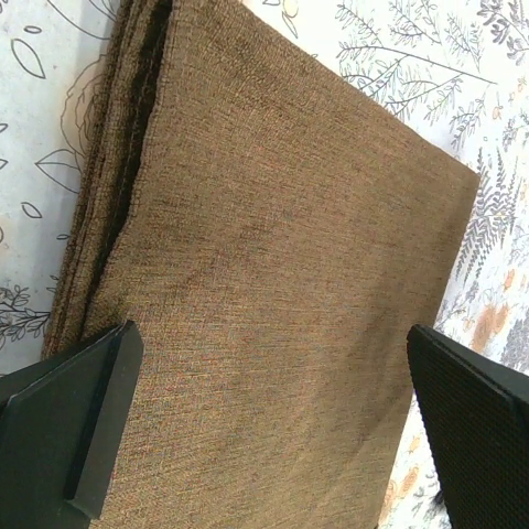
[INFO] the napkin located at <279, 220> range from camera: 189 millimeters.
